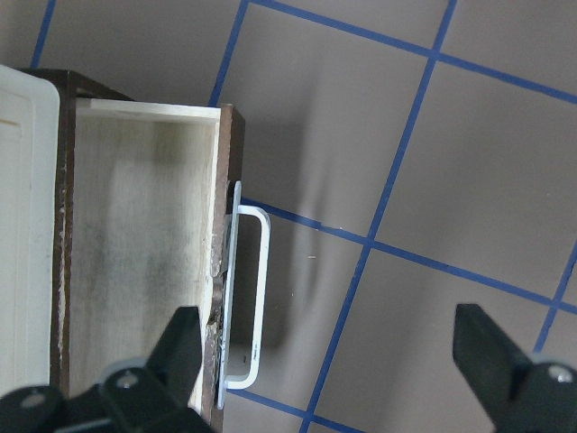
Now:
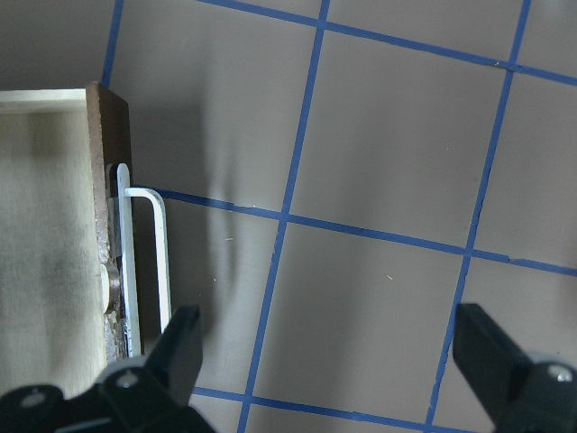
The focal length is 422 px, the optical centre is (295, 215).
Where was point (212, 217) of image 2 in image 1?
[298, 233]
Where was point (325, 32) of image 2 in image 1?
[437, 62]
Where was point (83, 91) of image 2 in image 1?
[217, 111]
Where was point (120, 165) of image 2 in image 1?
[236, 183]
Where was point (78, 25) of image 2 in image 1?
[197, 36]
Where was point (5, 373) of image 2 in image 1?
[100, 361]
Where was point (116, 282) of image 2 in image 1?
[219, 294]
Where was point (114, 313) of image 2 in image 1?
[215, 324]
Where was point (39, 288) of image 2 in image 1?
[141, 285]
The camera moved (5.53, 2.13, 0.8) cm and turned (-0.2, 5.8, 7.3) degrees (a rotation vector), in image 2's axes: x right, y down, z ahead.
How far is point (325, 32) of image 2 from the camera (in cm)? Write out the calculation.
In image 1: (437, 62)
Lens distortion: small
With the camera's turn undone = (437, 62) rotated by (0.2, -5.8, -7.3) degrees = (371, 51)
Parallax in x = 371 - 325 = 46 px
Pixels from centre = 371 - 295 = 76 px
Depth = (focal length · move right - pixels from centre · move ahead) / parallax = (422 · 5.53 - 76 · 0.8) / 46 = (2333.66 - 60.8) / 46 = 2272.86 / 46 = 49.4 cm
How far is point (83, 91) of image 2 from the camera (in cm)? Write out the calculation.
In image 1: (217, 111)
Lens distortion: small
With the camera's turn undone = (217, 111) rotated by (0.2, -5.8, -7.3) degrees = (159, 121)
Parallax in x = 159 - 83 = 76 px
Pixels from centre = 159 - 295 = -136 px
Depth = (focal length · move right - pixels from centre · move ahead) / parallax = (422 · 5.53 - (-136) · 0.8) / 76 = (2333.66 - (-108.8)) / 76 = 2442.46 / 76 = 32.1 cm
